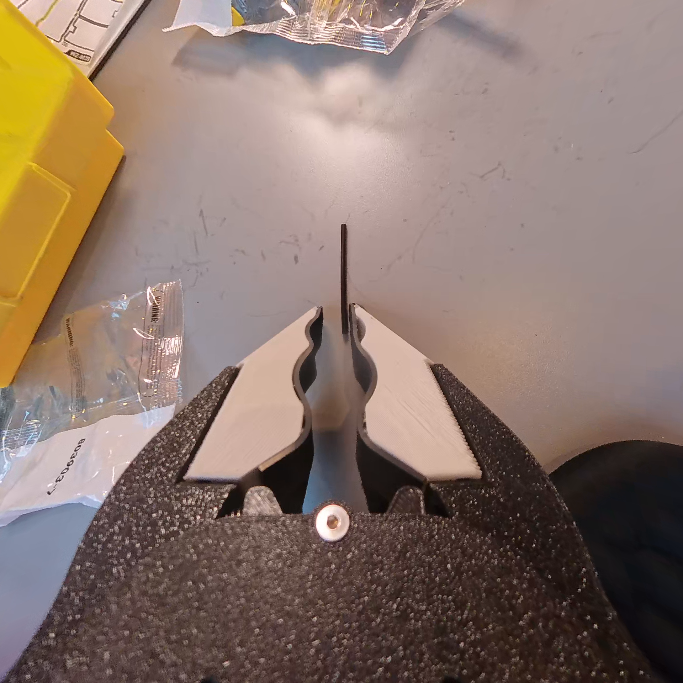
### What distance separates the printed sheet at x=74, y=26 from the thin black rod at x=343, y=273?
roughly 0.344m

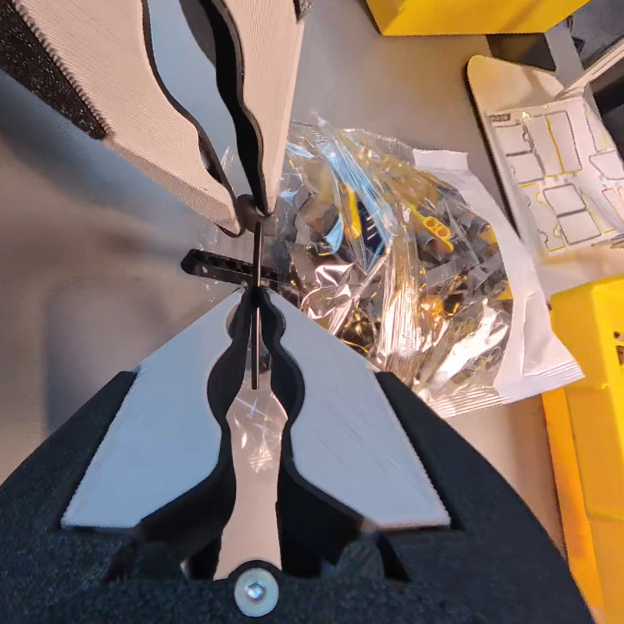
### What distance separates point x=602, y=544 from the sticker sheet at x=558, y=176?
roughly 0.279m

